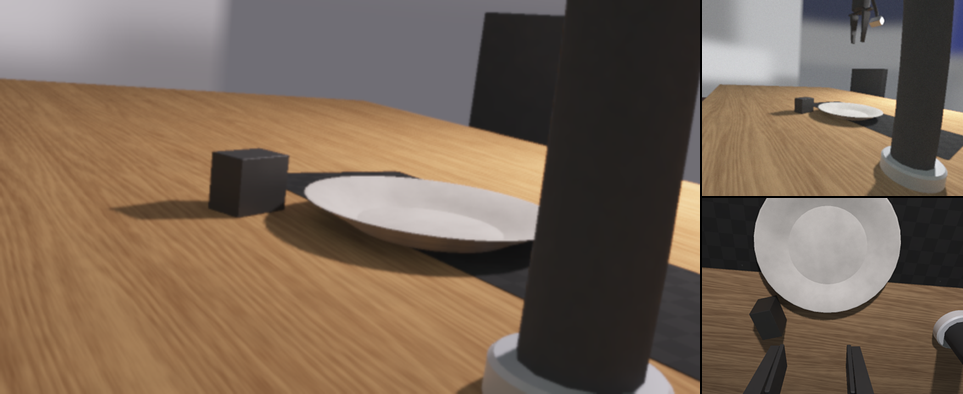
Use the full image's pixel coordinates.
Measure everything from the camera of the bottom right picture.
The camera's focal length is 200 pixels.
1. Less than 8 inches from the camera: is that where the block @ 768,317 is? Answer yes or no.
no
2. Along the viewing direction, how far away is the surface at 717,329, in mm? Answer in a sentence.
The surface at 717,329 appears at a camera distance of 439 millimeters.
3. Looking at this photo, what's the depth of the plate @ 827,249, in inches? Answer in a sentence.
In this image, the depth of the plate @ 827,249 is roughly 13.8 inches.
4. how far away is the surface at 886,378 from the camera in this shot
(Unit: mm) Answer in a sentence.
From the lens, the surface at 886,378 is about 524 millimeters away.
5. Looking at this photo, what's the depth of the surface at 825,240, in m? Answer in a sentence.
The z-distance from the camera to the surface at 825,240 is 0.343 meters.
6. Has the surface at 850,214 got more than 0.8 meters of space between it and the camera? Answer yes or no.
no
